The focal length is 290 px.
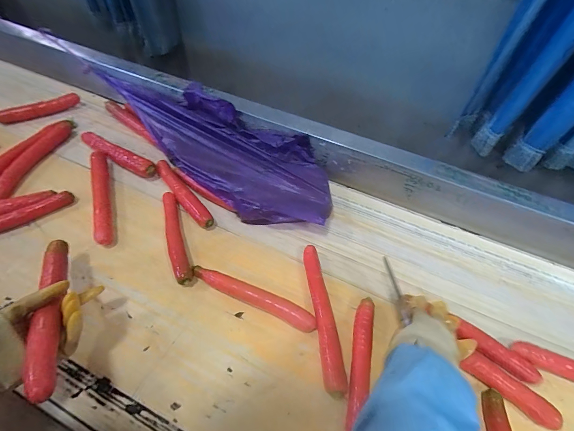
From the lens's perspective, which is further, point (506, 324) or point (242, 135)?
point (242, 135)

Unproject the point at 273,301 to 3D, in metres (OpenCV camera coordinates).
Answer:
(-0.025, 0.156, 0.536)

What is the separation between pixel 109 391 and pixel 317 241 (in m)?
0.46

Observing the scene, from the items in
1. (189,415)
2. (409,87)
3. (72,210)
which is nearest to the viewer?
(189,415)

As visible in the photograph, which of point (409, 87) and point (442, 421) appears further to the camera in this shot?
point (409, 87)

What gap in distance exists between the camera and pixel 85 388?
45.8 centimetres

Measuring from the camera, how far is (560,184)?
4.499 feet

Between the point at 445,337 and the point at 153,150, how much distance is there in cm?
79.9

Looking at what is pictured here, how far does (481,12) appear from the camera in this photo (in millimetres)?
1157

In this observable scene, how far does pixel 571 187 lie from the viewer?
1351mm

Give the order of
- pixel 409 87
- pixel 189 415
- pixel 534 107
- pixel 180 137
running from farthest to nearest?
pixel 409 87
pixel 534 107
pixel 180 137
pixel 189 415

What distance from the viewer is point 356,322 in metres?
0.53

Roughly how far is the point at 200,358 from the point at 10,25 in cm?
130.0

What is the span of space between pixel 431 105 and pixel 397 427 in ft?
5.10

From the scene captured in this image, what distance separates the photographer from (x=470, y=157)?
145.0cm

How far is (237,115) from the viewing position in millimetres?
785

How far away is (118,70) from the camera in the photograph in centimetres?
87.0

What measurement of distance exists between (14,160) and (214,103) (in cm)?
56.0

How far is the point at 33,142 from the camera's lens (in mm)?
813

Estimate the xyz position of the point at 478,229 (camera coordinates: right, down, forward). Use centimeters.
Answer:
(46.0, 3.3, 70.9)

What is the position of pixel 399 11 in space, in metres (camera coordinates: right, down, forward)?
(0.468, -0.853, 1.232)

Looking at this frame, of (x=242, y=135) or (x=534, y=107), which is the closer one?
(x=242, y=135)

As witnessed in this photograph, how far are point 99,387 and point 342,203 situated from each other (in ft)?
1.95
